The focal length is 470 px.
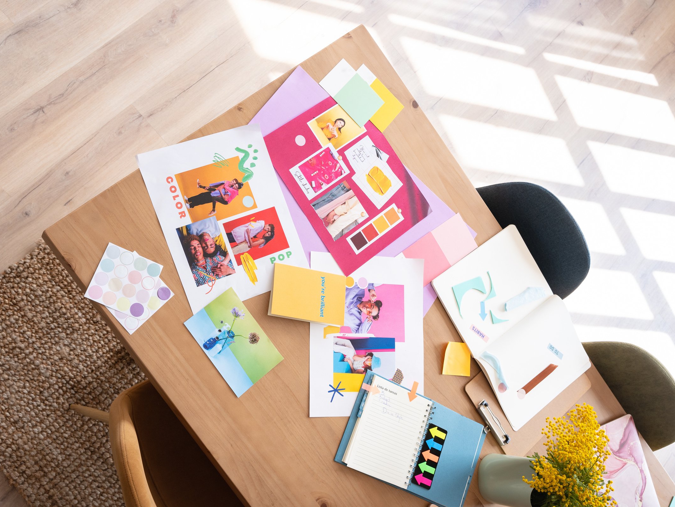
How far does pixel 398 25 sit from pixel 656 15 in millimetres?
1363

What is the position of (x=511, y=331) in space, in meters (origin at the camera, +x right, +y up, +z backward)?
(0.42, -0.19, -1.16)

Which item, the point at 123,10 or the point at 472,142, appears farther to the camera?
the point at 472,142

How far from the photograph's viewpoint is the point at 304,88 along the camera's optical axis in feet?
3.65

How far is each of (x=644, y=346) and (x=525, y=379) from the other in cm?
128

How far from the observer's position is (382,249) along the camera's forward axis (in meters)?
1.11

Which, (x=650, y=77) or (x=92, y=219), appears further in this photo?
(x=650, y=77)

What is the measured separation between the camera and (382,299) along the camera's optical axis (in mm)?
1082

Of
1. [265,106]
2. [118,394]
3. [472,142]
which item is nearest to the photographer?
[265,106]

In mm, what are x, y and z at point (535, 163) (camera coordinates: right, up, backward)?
(894, 406, -2171)

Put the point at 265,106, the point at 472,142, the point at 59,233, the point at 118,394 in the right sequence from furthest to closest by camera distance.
the point at 472,142 → the point at 118,394 → the point at 265,106 → the point at 59,233

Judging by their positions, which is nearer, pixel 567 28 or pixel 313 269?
pixel 313 269

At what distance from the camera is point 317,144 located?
3.60 ft

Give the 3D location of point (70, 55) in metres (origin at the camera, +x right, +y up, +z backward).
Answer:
(-1.00, 0.74, -1.74)

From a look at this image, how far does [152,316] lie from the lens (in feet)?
3.05

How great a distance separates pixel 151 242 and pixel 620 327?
6.54 feet

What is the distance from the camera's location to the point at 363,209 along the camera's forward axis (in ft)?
3.65

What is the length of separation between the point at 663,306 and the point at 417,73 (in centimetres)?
149

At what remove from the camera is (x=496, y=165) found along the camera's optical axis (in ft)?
6.99

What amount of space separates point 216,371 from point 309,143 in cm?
54

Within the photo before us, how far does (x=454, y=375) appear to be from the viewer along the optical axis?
1.11 m

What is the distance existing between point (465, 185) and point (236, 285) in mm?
630

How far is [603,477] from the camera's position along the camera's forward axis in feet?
3.79
